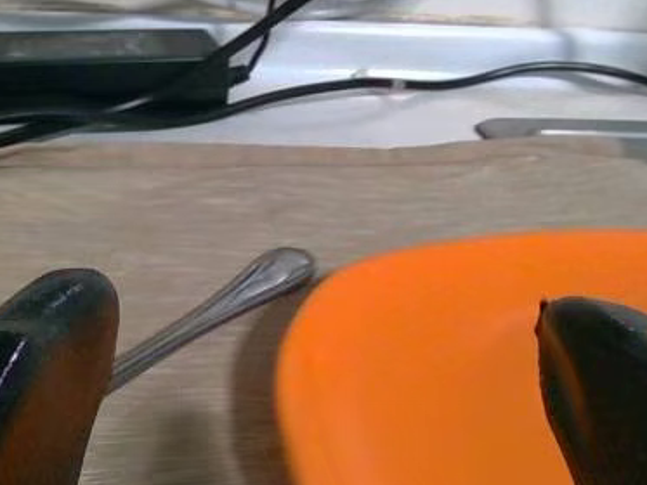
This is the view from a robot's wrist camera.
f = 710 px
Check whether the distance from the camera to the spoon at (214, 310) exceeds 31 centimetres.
no
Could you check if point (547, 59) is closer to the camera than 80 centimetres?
yes
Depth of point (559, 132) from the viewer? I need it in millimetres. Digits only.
401
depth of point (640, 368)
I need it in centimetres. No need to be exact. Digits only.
8
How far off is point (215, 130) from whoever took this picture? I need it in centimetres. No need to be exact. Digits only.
36
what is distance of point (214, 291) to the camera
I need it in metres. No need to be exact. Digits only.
0.23
